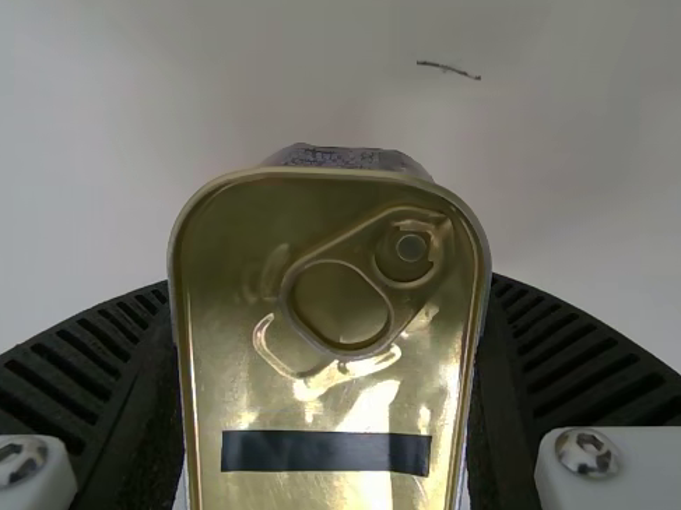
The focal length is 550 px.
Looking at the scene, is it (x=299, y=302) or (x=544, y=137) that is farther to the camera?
(x=544, y=137)

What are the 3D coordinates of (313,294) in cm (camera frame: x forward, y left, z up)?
(9.6, 0.4, -0.7)

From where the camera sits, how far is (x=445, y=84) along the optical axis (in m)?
0.193

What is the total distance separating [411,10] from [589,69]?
0.064 m

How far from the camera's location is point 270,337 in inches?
3.84

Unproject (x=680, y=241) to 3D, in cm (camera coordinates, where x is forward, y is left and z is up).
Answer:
(19.7, -12.7, 0.5)

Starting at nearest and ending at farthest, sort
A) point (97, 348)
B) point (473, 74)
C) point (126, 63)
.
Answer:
1. point (97, 348)
2. point (473, 74)
3. point (126, 63)

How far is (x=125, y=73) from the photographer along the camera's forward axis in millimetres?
213

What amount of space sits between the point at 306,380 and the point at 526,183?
0.445ft

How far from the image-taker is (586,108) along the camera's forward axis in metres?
0.188

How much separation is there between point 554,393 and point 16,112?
230 mm

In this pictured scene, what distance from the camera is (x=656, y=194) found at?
0.193 metres

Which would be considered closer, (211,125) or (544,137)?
(544,137)

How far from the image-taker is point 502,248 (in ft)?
0.691

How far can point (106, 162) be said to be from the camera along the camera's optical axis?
0.226m

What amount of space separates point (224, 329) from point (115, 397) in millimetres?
21

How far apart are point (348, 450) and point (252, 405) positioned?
1.9cm

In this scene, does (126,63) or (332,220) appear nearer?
(332,220)

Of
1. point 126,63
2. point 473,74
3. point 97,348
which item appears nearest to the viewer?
point 97,348

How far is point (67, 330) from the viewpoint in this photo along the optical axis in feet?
0.313

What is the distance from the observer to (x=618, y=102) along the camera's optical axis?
185 millimetres

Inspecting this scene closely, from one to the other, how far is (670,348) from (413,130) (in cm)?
13.5

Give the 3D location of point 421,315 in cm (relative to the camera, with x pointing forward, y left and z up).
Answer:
(9.6, -1.4, -1.1)
